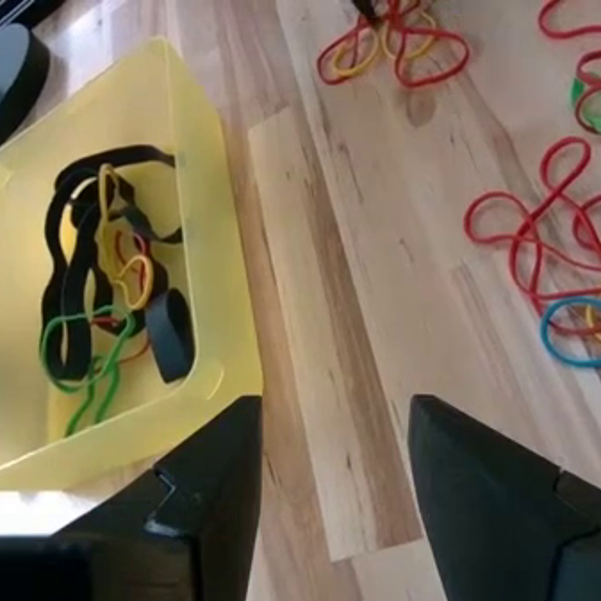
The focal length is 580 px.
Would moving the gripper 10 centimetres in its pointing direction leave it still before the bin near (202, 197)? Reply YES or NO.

YES

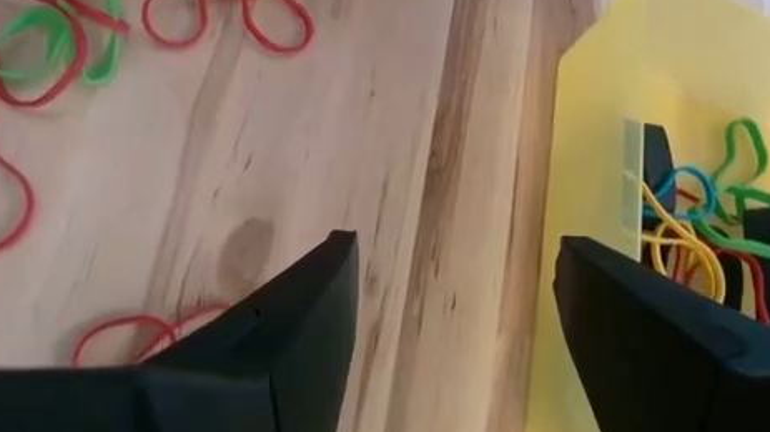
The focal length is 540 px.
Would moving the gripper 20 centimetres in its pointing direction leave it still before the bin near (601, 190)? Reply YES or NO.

NO

